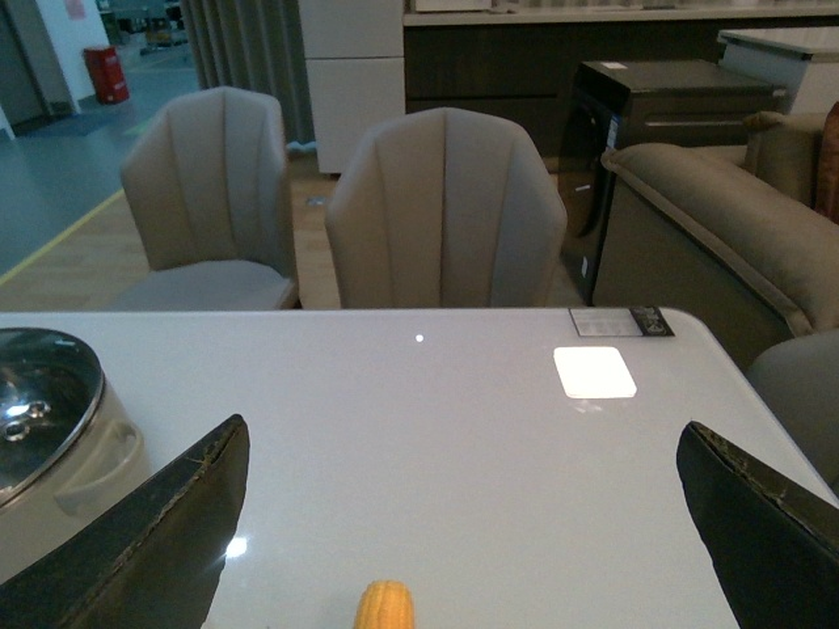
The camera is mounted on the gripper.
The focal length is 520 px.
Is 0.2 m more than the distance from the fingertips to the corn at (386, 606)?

no

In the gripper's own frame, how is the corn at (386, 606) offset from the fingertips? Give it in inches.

It's 1.3 in left, 11.2 in down and 5.4 in forward.

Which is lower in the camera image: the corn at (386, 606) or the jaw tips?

The corn at (386, 606) is lower in the camera image.

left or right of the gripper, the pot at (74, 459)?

Left, as far as I can tell.

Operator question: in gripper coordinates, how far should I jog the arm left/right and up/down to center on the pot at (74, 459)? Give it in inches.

The sideways and vertical offset from the gripper's axis to the pot at (74, 459) is 10.2 in left and 8.0 in down.

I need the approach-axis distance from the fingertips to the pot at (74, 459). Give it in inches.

Around 7.7 in forward.

